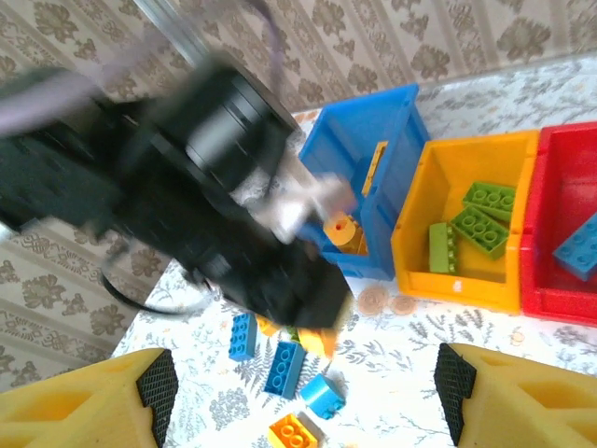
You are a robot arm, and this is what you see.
the blue brick seen at 283,378 real width - 36 millimeters
the yellow bin seen at 492,159 measured width - 115 millimeters
the yellow bin seen at 492,159 depth estimate - 405 millimeters
which farther the blue brick seen at 283,378 vs the blue bin seen at 349,130 - the blue bin
physical length of the yellow bin seen at 492,159 - 180 millimeters
